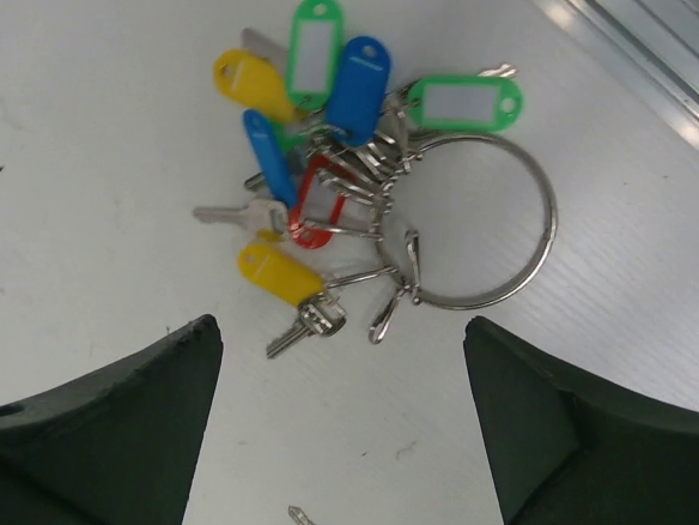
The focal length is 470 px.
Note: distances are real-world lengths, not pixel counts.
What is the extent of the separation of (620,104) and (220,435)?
272mm

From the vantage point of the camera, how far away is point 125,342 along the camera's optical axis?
0.273 meters

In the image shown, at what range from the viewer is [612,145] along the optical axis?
201 millimetres

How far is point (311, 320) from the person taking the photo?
24.4 cm

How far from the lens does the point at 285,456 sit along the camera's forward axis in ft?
0.908

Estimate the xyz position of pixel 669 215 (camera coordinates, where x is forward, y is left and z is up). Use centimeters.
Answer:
(20.4, -14.1, 2.1)

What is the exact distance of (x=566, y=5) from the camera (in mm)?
190

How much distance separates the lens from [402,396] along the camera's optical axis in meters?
0.252

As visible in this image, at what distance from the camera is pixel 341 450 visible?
0.269 m

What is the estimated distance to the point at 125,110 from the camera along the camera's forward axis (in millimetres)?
232

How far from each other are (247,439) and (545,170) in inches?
8.70

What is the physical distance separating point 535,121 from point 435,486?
20.2 centimetres

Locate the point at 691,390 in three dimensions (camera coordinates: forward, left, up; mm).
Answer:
(224, -167, -62)

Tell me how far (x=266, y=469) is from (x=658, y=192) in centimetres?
25.7

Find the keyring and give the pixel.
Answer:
(553, 221)

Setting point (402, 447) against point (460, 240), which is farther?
point (402, 447)

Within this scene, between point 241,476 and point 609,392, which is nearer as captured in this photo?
point 609,392

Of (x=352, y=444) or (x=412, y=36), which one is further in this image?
(x=352, y=444)
